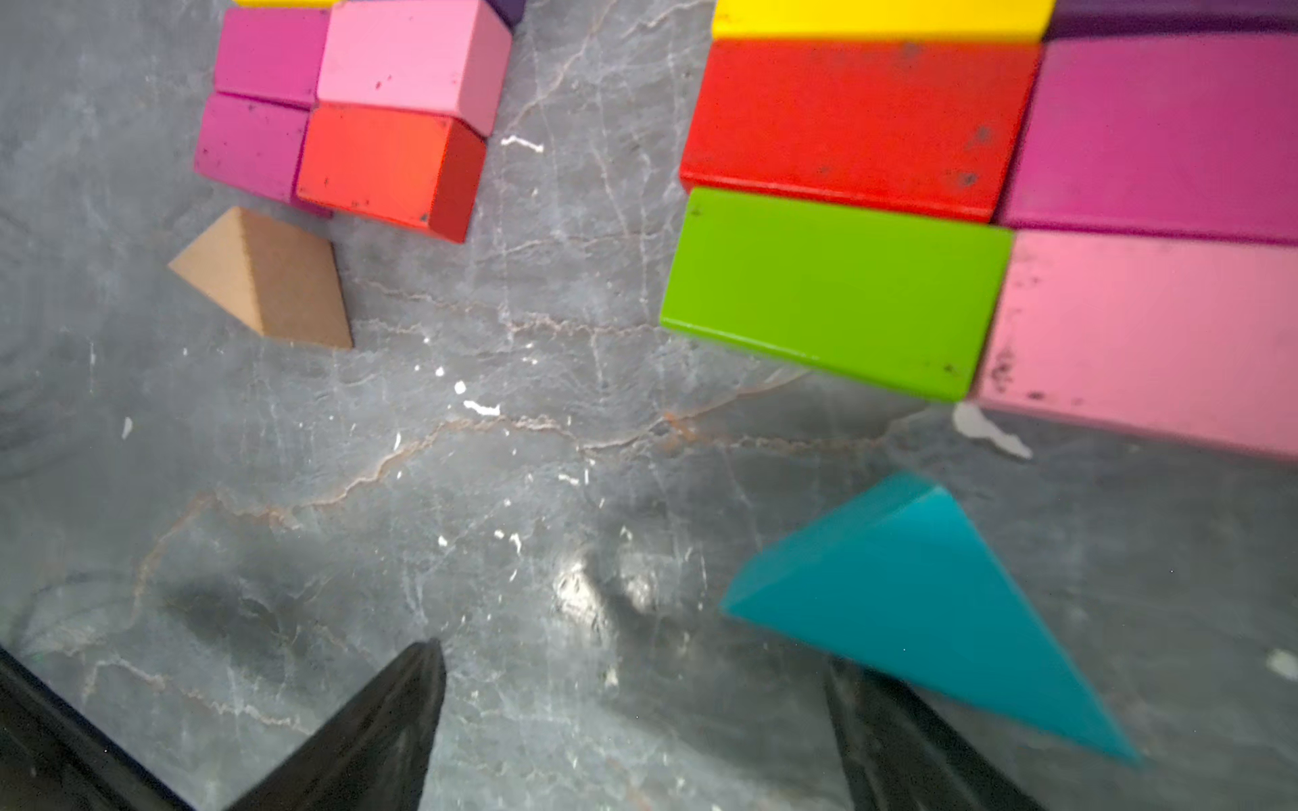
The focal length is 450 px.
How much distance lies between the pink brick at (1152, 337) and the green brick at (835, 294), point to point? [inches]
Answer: I get 1.9 inches.
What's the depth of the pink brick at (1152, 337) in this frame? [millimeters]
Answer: Estimated at 72 millimeters.
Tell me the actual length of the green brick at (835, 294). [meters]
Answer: About 0.061 meters.
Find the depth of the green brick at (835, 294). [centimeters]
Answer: Its depth is about 8.9 centimeters.
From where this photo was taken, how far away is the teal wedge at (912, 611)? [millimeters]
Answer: It's roughly 70 millimeters from the lens.
